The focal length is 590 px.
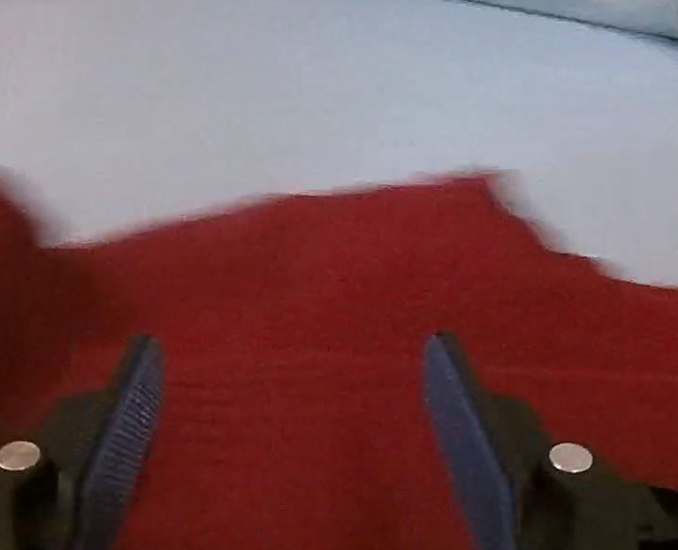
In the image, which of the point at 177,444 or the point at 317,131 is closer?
the point at 177,444

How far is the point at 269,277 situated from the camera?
0.731 ft

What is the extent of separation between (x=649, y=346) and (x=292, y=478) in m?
0.135

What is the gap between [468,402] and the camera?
9.8cm

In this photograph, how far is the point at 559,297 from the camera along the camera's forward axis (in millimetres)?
211

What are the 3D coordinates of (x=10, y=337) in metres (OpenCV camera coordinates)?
(-0.118, 0.026, 0.189)

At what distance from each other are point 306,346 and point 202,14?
297mm

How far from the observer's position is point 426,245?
0.739ft

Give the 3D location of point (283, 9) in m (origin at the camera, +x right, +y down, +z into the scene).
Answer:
(-0.038, -0.190, 0.390)

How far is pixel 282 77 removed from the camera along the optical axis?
330 mm

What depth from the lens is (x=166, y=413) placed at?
0.604 ft

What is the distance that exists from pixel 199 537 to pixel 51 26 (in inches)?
15.92

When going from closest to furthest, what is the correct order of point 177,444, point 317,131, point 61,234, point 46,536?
point 46,536, point 177,444, point 61,234, point 317,131

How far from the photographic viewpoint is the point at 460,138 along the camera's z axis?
11.44 inches

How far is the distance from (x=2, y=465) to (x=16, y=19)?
47.0 cm

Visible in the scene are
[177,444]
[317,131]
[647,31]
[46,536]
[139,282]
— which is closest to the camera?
[46,536]

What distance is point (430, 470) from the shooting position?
17.1 cm

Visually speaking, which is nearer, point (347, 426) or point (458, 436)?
point (458, 436)

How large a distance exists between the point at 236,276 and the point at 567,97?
22.1cm

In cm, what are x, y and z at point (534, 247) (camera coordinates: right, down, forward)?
(7.9, -1.0, 22.8)

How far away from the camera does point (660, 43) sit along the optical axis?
364 millimetres

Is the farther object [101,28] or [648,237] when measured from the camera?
[101,28]

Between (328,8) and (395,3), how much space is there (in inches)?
1.95
